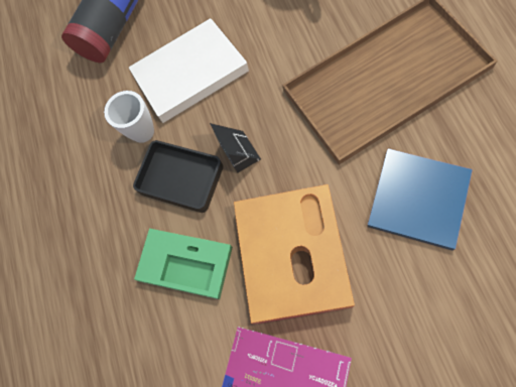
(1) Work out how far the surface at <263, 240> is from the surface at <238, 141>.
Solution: 4.6 in
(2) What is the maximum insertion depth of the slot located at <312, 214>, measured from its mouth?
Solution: 0.3 in
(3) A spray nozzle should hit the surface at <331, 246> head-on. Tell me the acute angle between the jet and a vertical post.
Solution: 0°
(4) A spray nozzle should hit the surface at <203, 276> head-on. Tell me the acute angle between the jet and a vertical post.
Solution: 0°
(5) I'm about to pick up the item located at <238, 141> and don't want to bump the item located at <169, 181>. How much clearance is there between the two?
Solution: 0.4 in
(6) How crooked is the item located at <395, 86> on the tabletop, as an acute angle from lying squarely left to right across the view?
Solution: 32°
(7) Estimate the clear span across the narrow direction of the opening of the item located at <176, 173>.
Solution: 2.3 in
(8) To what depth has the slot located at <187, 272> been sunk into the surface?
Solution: 0.5 in
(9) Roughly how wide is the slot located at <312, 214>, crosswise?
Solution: 0.8 in
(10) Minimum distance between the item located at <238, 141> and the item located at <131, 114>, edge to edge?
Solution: 3.0 in
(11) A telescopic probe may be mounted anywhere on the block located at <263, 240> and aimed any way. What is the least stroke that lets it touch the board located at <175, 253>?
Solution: 0.5 in
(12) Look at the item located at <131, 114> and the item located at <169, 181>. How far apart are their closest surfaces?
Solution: 0.4 in
